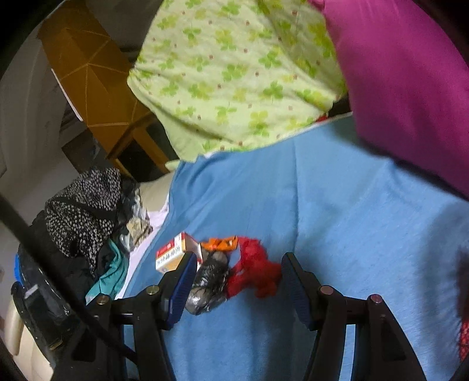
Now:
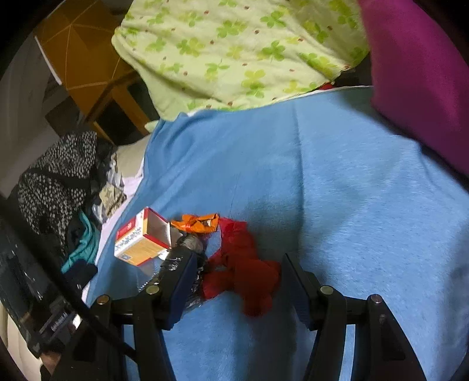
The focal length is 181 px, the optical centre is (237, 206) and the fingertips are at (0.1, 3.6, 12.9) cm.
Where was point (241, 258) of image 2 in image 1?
[254, 260]
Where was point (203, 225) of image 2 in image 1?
[226, 244]
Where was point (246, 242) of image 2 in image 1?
[258, 252]
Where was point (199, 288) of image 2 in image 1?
[225, 287]
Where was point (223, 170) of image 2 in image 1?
[239, 203]
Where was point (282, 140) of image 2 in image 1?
[284, 175]
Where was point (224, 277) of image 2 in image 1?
[242, 278]
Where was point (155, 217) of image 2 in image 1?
[189, 239]
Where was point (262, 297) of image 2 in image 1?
[269, 293]
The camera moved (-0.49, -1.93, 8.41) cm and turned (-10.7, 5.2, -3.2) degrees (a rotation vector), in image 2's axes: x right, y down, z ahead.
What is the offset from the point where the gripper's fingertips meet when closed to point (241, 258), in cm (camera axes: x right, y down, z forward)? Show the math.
Same point in image 1: (254, 260)
Lens distortion: small
Without the rotation = (254, 260) rotated by (10.7, -5.2, 3.2) degrees = (235, 225)
Disparity in y = 225 - 258 = -33 px
Pixels from centre = 225 - 206 = 19 px
Depth = (focal length × move down - pixels from centre × move ahead) / disparity = (181 × (-1.93) - 19 × 8.41) / (-33) = (-349.33 - 159.79) / (-33) = -509.12 / (-33) = 15.4 cm
Right of the camera ≈ 0.4 cm
Down from the camera ≈ 4.6 cm
From the fingertips = (right, down, depth) - fingertips = (0.4, 4.6, 15.4) - (0.1, 3.6, 12.9) = (0.3, 1.0, 2.5) cm
Between the fingers? no
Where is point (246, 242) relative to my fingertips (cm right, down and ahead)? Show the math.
Same point in image 1: (258, 252)
Lens distortion: small
Without the rotation = (258, 252) rotated by (10.7, -5.2, 3.2) degrees = (239, 218)
Disparity in y = 218 - 242 = -24 px
Pixels from centre = 218 - 206 = 12 px
Depth = (focal length × move down - pixels from centre × move ahead) / disparity = (181 × (-1.93) - 12 × 8.41) / (-24) = (-349.33 - 100.92) / (-24) = -450.25 / (-24) = 18.8 cm
Right of the camera = (x - centre x) × depth / focal length = (246 - 237) × 18.8 / 181 = 0.9 cm
Down from the camera = (y - centre y) × depth / focal length = (242 - 206) × 18.8 / 181 = 3.7 cm
From the fingertips = (right, down, depth) - fingertips = (0.9, 3.7, 18.8) - (0.1, 3.6, 12.9) = (0.8, 0.1, 5.9) cm
Between the fingers? no
